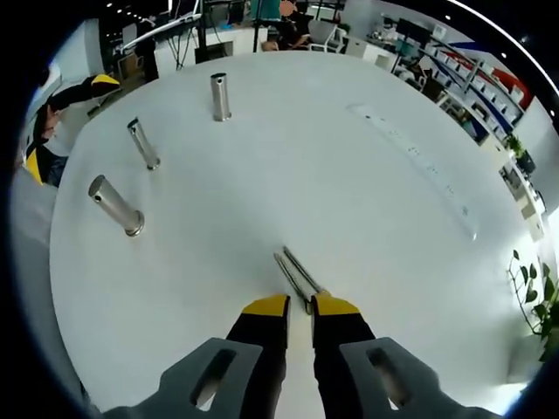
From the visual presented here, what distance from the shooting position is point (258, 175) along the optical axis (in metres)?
0.171

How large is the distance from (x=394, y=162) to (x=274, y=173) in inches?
6.26

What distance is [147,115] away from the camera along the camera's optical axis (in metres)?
0.215

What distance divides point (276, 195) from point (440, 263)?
190 mm

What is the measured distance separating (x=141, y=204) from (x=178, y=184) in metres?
0.047

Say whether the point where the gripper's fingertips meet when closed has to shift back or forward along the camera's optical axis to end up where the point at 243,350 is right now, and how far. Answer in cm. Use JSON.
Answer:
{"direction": "back", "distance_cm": 6.9}

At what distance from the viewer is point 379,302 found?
126mm

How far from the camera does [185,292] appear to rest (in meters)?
0.113

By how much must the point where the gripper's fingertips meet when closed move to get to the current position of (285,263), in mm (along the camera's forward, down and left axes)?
(9, -25, 8)

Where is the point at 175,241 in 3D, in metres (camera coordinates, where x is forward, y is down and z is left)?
(0.130, 0.023, 0.095)

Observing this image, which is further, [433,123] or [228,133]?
[433,123]

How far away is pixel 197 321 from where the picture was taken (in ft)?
0.341

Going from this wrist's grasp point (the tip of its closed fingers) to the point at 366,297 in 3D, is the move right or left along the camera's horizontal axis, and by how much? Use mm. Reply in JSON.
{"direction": "right", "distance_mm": 55}

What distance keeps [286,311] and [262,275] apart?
1.80 inches

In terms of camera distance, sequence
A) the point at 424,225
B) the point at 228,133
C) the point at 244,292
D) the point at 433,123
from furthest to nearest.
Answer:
the point at 433,123 → the point at 228,133 → the point at 424,225 → the point at 244,292

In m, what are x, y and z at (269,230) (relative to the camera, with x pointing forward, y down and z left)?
(0.146, 0.013, 0.017)

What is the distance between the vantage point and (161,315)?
0.326 ft

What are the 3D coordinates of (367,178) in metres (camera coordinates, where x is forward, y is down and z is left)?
(0.189, -0.038, -0.083)

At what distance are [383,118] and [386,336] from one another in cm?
33.0

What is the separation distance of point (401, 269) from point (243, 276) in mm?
136

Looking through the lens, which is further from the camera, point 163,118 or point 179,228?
point 163,118

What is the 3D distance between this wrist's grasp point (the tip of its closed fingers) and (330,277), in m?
0.030

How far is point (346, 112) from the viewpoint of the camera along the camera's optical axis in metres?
0.259

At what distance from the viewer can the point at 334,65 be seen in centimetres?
42.6

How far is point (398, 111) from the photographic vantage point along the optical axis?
316mm

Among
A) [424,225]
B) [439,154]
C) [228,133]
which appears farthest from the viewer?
[439,154]

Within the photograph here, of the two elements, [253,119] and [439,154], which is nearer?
[253,119]
